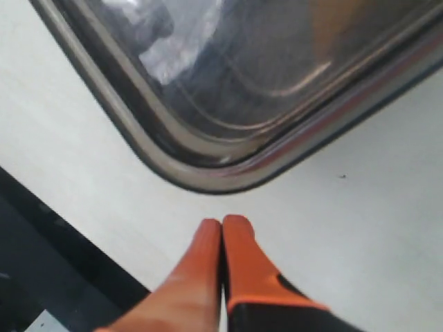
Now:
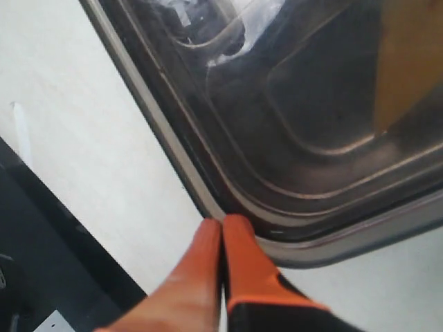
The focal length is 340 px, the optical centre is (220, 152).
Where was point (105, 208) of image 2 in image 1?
[75, 190]
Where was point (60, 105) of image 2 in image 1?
[20, 92]
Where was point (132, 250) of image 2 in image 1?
[106, 229]
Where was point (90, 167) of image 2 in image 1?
[56, 150]
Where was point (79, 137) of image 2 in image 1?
[42, 122]
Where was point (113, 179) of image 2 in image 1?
[79, 160]
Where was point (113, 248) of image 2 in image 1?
[87, 230]
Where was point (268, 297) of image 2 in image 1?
on the gripper
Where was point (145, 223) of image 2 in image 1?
[115, 200]
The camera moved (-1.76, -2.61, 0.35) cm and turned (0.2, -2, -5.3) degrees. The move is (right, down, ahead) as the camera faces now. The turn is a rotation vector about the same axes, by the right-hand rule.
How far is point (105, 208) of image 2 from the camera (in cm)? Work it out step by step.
Match in image 1: (75, 190)
Lens distortion: small
Without the rotation = (75, 190) rotated by (-0.2, 2, 5.3) degrees = (86, 178)
Parallax in y = 178 − 208 = -30 px
Pixels from centre = 178 − 152 = 26 px
Depth = (focal length × move down − pixels from centre × move ahead) / parallax = (340 × (-2.61) − 26 × 0.35) / (-30) = (-887.4 − 9.1) / (-30) = -896.5 / (-30) = 29.9 cm
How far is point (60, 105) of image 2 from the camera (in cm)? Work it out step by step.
Match in image 1: (20, 92)
Lens distortion: small
Without the rotation = (20, 92) rotated by (-0.2, 2, 5.3) degrees = (42, 77)
Parallax in y = 77 − 105 = -28 px
Pixels from centre = 77 − 152 = -75 px
Depth = (focal length × move down − pixels from centre × move ahead) / parallax = (340 × (-2.61) − (-75) × 0.35) / (-28) = (-887.4 − (-26.25)) / (-28) = -861.15 / (-28) = 30.8 cm
